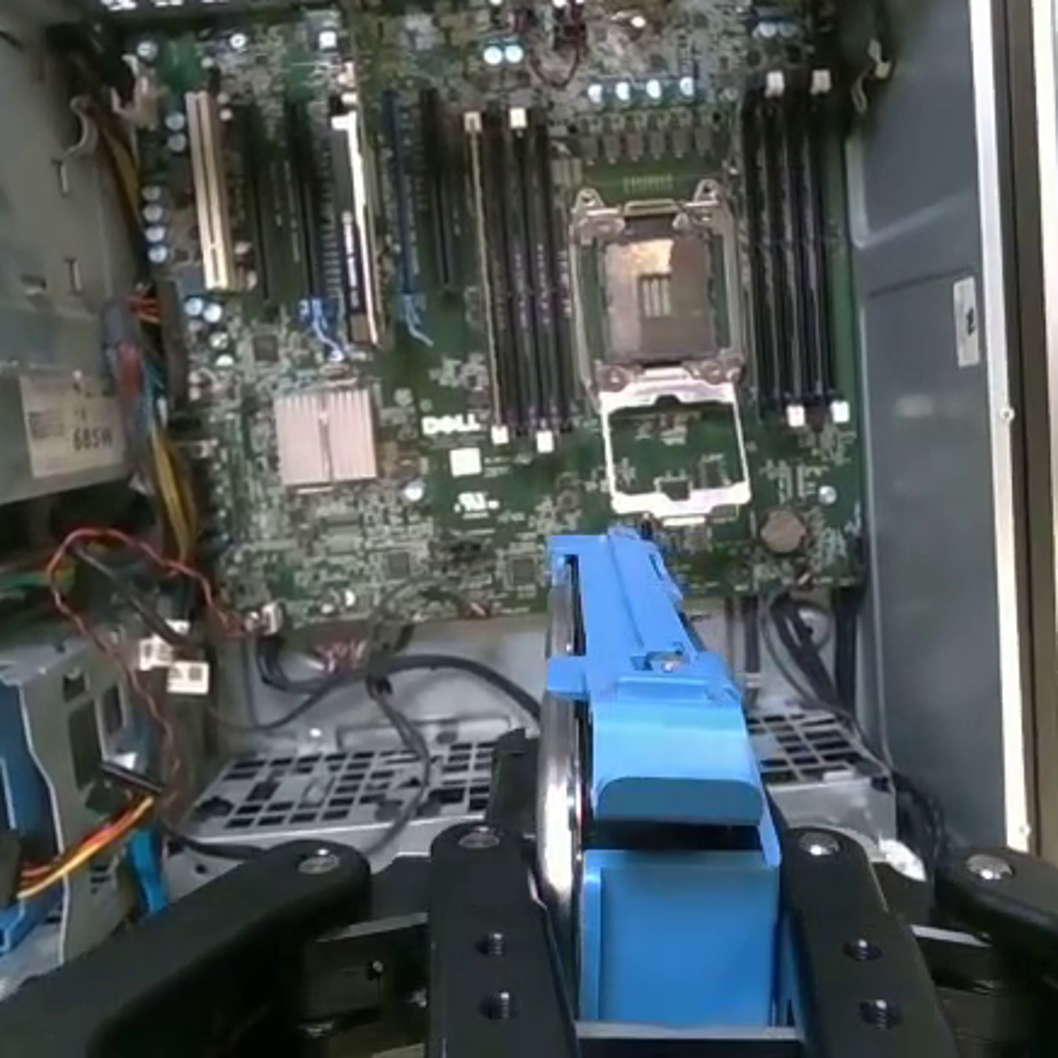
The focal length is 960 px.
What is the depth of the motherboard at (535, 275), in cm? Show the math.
Real size ~ 31.7 cm
Edges: (173, 305), (846, 250)
Size in pixels = sqrt((846 - 173)**2 + (305 - 250)**2) = 675 px
Distance from the camera = focal length * real size / size in pixels = 960 * 31.7 / 675 = 45.1 cm
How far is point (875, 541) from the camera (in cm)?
46.0
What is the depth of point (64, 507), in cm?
43.0
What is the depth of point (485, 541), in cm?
46.4
